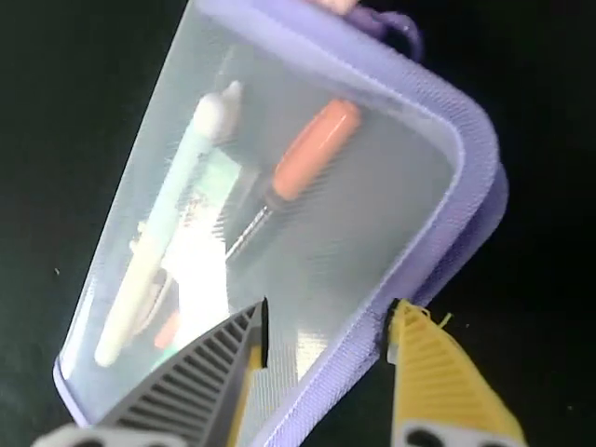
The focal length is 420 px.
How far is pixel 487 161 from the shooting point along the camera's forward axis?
0.120 m

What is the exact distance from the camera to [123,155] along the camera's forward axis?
0.230 m

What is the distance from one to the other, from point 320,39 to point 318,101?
21 millimetres

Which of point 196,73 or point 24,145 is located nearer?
point 196,73

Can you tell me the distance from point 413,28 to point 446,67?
0.061 ft

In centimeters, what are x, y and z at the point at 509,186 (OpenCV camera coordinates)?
(6.8, -1.0, 13.0)

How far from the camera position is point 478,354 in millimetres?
138

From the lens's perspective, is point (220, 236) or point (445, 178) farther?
point (220, 236)

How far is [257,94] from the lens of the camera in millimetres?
164

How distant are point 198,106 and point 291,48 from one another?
5.0 centimetres

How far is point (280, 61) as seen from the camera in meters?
0.158

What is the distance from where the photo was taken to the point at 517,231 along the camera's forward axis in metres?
0.129

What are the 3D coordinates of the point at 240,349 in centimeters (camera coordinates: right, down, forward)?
(-1.1, 3.1, 10.0)

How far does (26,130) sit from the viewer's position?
0.299 metres

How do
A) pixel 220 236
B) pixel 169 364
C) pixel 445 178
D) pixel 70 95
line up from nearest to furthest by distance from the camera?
pixel 169 364 → pixel 445 178 → pixel 220 236 → pixel 70 95

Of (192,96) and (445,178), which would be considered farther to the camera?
(192,96)

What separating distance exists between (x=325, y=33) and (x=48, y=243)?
24.4 cm

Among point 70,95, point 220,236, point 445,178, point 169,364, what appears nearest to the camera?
point 169,364

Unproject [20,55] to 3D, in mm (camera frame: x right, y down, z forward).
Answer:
(-189, -115, 299)

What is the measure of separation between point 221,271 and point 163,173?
56 millimetres

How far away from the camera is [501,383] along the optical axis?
5.31 inches

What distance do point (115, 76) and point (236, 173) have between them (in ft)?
0.382

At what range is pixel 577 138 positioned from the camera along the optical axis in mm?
119
